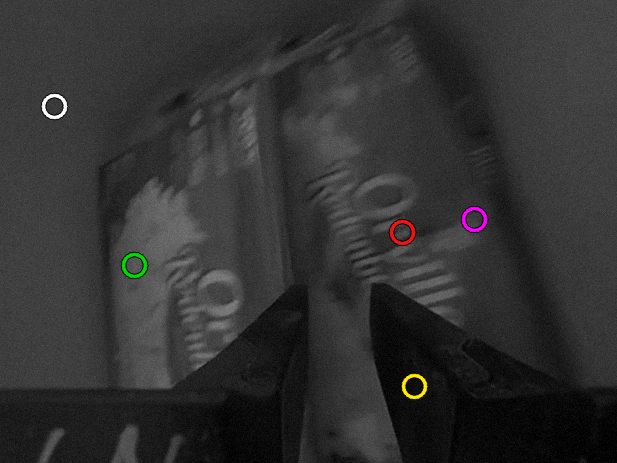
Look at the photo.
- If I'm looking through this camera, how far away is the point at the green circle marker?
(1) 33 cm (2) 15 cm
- 2
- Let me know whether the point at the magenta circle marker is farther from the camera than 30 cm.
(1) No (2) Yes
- 1
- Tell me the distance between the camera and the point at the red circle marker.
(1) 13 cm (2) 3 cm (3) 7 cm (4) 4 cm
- 1
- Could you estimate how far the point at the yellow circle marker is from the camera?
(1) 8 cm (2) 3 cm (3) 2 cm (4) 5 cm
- 1
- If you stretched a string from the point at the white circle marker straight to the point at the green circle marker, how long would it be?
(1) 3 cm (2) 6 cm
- 2
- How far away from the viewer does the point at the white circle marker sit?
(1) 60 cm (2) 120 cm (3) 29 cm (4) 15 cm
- 4
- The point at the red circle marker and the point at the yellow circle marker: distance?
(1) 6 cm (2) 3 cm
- 1
